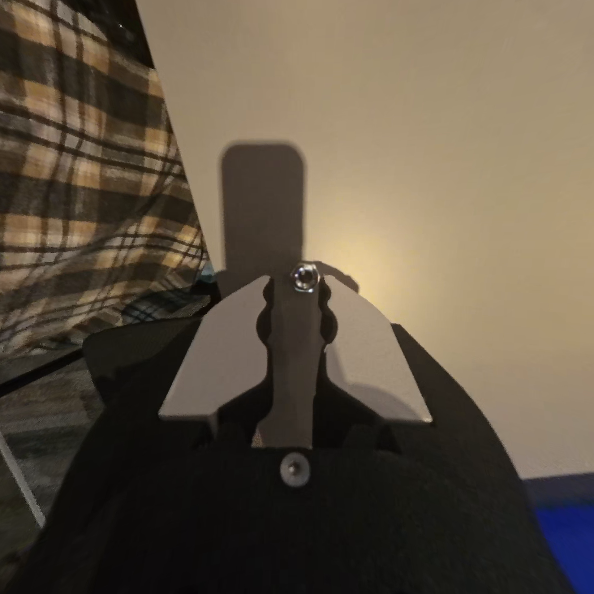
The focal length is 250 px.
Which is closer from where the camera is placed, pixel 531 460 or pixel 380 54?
pixel 380 54

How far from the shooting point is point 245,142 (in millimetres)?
141

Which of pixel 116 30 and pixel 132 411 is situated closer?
pixel 132 411

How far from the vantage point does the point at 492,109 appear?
0.130m

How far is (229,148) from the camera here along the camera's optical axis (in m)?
0.142

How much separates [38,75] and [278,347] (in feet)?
0.662

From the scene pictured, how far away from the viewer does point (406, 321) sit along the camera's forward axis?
0.158m

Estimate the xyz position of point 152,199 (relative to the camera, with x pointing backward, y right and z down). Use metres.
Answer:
(-0.207, -0.120, -0.081)

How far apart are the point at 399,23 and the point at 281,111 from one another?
0.070m

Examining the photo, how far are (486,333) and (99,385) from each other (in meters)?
0.331

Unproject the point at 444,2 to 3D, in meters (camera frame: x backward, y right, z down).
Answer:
(-0.121, 0.072, -0.144)

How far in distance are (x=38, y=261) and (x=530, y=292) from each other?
0.306 m

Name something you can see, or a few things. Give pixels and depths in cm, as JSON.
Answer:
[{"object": "small silver hex nut", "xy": [305, 278], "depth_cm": 14.2}, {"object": "plaid garment", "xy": [80, 160], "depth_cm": 15.6}]

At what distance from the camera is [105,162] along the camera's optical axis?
0.167 meters

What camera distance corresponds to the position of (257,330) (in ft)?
0.298

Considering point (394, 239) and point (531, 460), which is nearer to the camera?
point (394, 239)

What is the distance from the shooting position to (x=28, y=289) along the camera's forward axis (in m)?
0.170

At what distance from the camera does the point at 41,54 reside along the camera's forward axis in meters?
0.134
